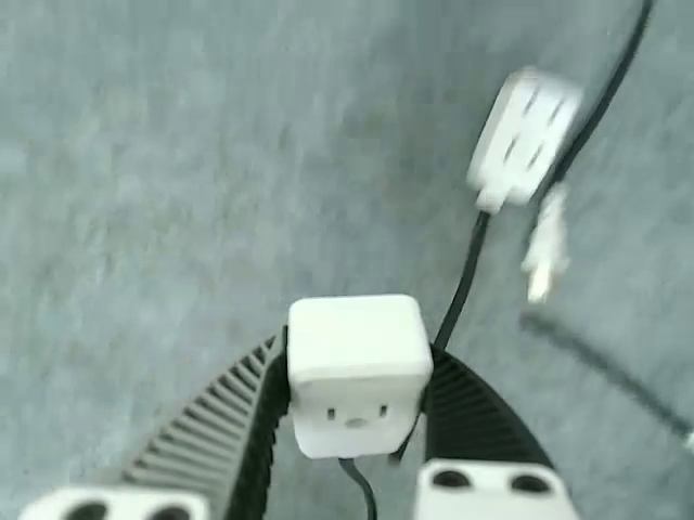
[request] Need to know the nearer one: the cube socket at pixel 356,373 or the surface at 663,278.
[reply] cube socket at pixel 356,373
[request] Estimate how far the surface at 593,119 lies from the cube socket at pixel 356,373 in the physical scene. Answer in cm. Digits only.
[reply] 17.9
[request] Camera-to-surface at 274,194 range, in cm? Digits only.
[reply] 21.3
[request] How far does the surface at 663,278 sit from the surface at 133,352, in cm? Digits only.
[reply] 24.5
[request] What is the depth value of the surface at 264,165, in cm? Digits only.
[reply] 21.1
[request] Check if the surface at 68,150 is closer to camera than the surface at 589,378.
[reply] Yep.
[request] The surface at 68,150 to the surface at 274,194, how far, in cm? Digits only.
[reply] 8.6
